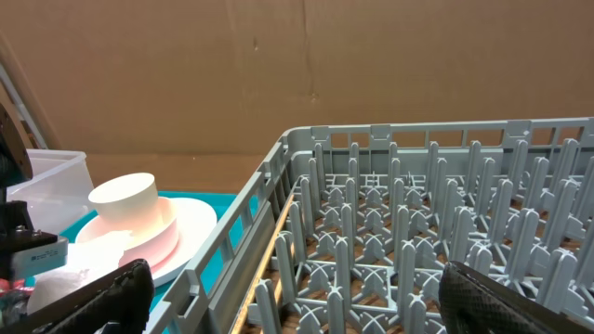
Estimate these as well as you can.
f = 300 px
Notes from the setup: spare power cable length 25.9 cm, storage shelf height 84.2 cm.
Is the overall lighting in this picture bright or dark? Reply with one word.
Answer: Bright
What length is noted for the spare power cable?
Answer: 25.9 cm
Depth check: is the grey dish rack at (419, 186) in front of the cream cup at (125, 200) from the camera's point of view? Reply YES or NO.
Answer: NO
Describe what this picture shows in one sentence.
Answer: A grey dish rack with upright prongs stands in front of a brown backdrop, with a pale cup and other stacked dishes on the left and dark gripper parts at the edges.
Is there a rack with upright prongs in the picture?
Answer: Yes, there is a rack with rows of upright prongs.
